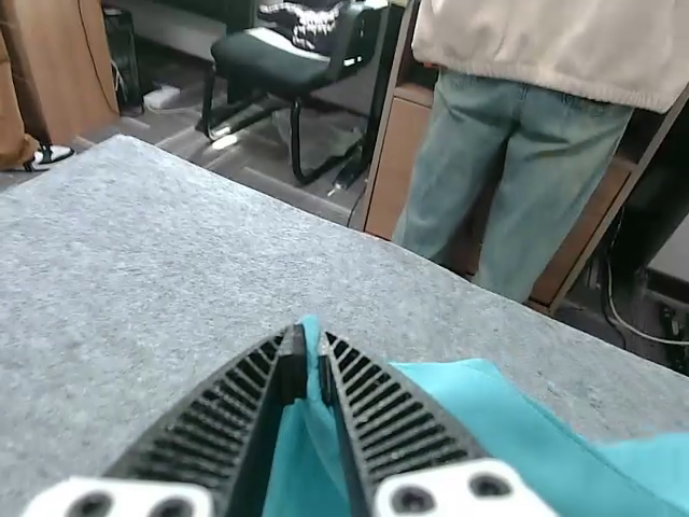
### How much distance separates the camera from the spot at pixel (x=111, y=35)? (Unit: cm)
Looks like 189.6 centimetres.

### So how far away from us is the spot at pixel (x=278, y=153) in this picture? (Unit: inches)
About 78.3 inches from the camera.

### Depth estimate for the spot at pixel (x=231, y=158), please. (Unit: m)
1.914 metres or so.

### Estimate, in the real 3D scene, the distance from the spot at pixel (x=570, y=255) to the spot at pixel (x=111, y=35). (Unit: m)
About 1.805 metres, straight-line.

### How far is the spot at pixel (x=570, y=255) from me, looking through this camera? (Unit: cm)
That's 118.4 centimetres.

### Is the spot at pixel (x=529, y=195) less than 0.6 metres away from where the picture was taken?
nope

